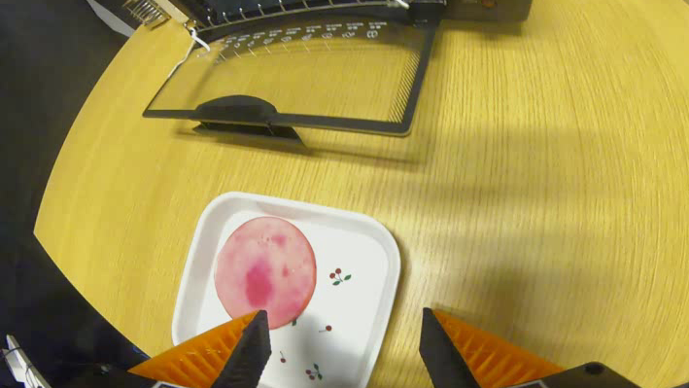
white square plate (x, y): x=352, y=299
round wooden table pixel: x=546, y=154
